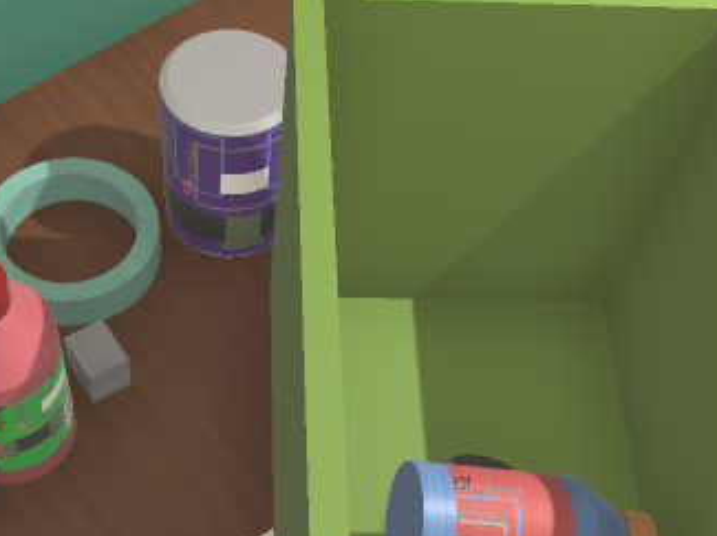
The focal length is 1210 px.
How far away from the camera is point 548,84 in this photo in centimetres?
54.7

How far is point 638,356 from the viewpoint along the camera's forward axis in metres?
0.630

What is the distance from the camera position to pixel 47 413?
560 millimetres

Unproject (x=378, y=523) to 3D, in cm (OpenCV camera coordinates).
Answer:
(1.0, 12.8, 59.8)

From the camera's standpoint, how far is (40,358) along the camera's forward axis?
53.0 cm

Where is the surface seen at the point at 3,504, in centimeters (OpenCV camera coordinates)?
(-17.7, 11.8, 58.6)

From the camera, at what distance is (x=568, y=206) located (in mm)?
619

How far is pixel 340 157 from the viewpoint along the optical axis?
1.899 feet

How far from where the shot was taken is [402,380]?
25.53 inches

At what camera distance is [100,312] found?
648mm

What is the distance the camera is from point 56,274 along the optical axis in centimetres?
66.9

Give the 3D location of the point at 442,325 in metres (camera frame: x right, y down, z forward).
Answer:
(0.046, 0.032, 0.672)
